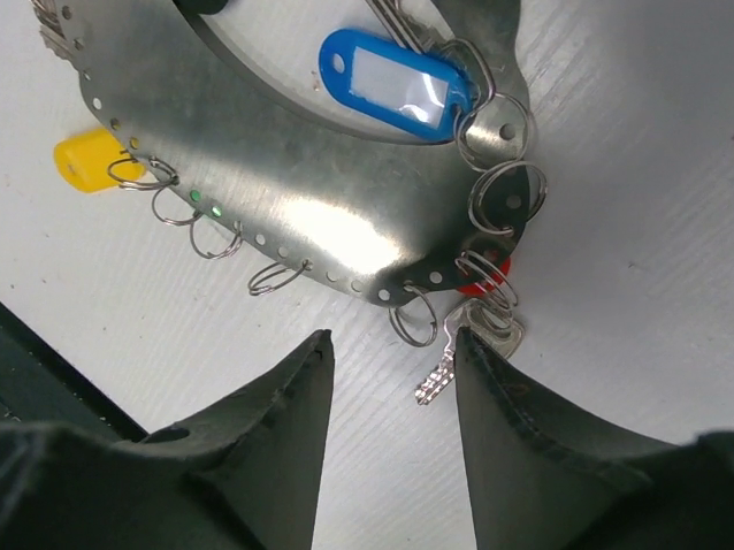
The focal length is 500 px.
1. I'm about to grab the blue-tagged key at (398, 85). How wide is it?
2 cm
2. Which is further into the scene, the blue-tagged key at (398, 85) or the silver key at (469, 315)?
the silver key
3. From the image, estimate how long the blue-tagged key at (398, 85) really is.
5 cm
